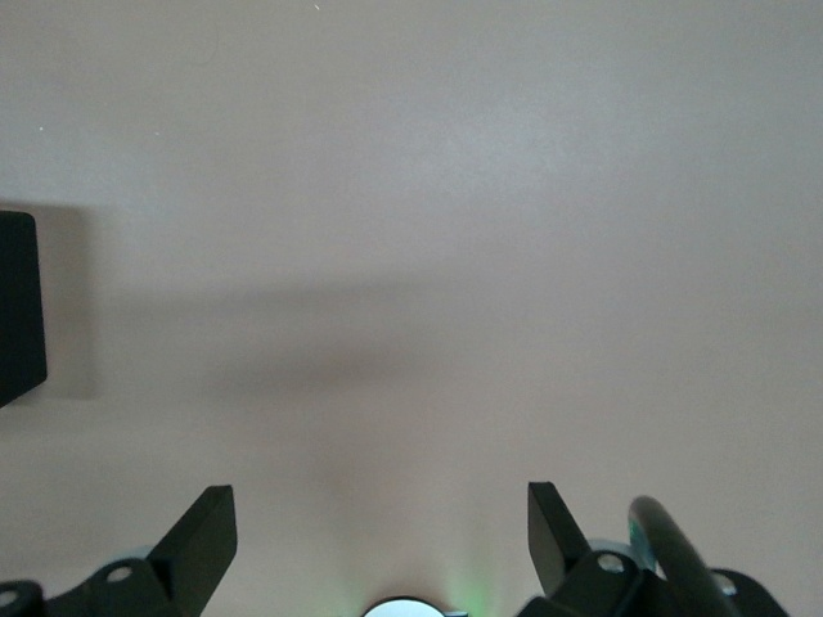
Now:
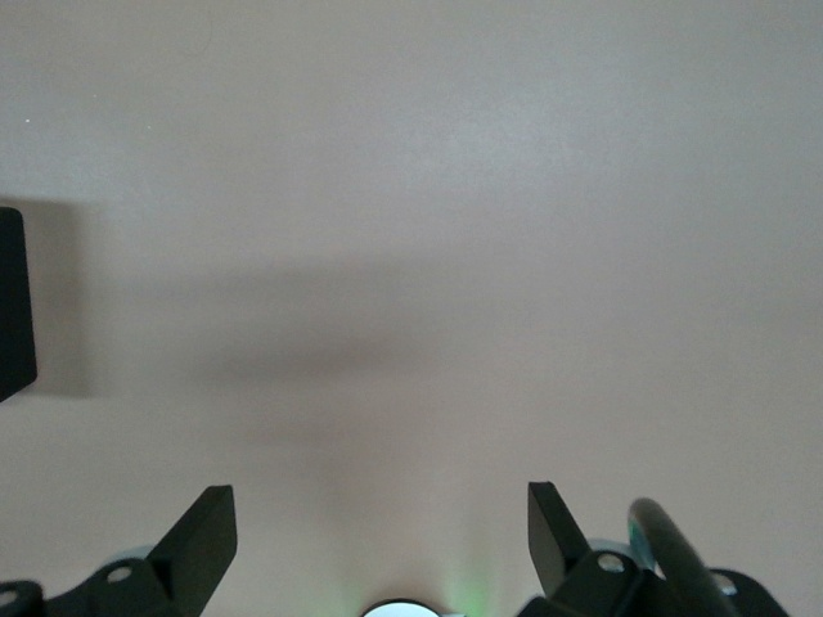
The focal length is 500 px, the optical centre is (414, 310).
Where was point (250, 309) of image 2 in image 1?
[253, 309]
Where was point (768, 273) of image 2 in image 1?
[761, 269]
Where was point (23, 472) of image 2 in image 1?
[32, 472]
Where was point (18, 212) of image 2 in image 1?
[31, 217]
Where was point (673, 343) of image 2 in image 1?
[669, 340]
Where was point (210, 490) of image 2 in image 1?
on the gripper
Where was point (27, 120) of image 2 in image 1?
[41, 128]
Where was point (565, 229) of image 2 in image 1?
[560, 228]
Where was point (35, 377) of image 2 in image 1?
[45, 377]
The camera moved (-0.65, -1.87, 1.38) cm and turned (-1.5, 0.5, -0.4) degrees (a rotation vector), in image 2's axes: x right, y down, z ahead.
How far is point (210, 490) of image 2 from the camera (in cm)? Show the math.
Match in image 1: it moves with the camera, so can't triangulate
Depth ≈ 15.4 cm
